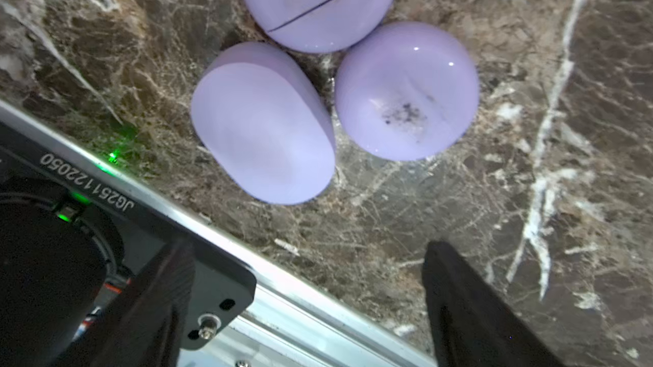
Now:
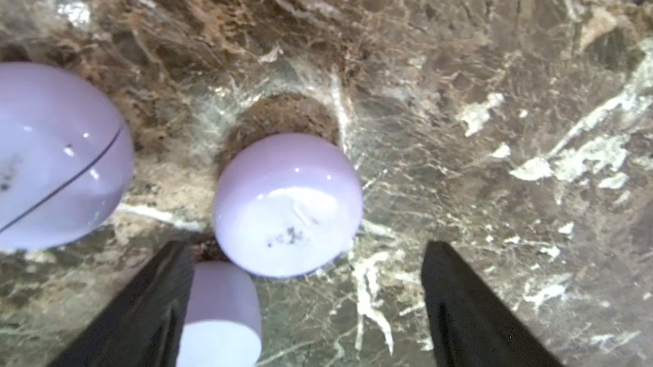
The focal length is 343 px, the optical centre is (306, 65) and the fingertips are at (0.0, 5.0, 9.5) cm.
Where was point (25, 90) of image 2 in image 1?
out of view
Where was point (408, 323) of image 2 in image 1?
[571, 266]
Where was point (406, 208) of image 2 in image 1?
[613, 120]
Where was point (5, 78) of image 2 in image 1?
out of view
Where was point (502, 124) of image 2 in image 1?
out of view
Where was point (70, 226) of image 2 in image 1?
[344, 29]
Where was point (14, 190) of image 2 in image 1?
out of view
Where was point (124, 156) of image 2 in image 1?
out of view
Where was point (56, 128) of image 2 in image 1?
out of view
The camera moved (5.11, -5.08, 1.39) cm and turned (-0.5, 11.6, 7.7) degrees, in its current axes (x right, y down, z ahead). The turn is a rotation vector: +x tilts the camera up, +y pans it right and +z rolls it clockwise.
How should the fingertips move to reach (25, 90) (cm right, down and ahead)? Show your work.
In image 1: out of view, so can't triangulate
Estimated depth ~ 7.9 cm
Right of the camera = (x - centre x) * depth / focal length = (25 - 306) * 7.9 / 343 = -6.5 cm
Down from the camera = (y - centre y) * depth / focal length = (90 - 65) * 7.9 / 343 = 0.6 cm
From the fingertips = (right, down, depth) - fingertips = (-6.5, 0.6, 7.9) - (0.0, 5.0, 9.5) = (-6.5, -4.4, -1.6) cm
If I closed now, would that point be between the fingertips? no
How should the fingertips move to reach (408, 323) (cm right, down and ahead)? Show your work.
In image 1: (571, 266)
Lens distortion: small
Without the rotation = (571, 266) rotated by (0.5, -11.6, -7.7) degrees = (493, 209)
Disparity in y = 209 - 323 = -114 px
Pixels from centre = 209 - 65 = 144 px
Depth = (focal length * move down - pixels from centre * move ahead) / disparity = (343 * (-5.08) - 144 * 1.39) / (-114) = (-1742.44 - 200.16) / (-114) = -1942.6 / (-114) = 17.0 cm
Right of the camera ~ 5.1 cm
Down from the camera ~ 12.0 cm
From the fingertips = (right, down, depth) - fingertips = (5.1, 12.0, 17.0) - (0.0, 5.0, 9.5) = (5.1, 7.0, 7.5) cm
If I closed now, would that point be between the fingertips? no
